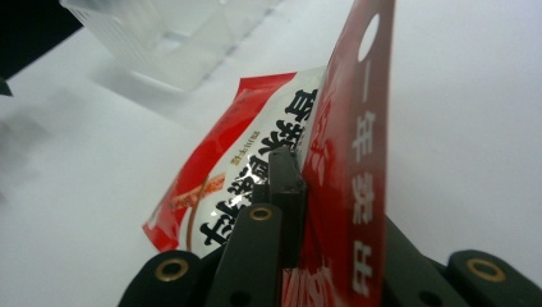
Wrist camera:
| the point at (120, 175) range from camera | 9.9 inches. |
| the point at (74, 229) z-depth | 9.0 inches. |
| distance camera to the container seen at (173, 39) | 14.1 inches. |
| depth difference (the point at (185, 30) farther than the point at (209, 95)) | 2.6 inches. |
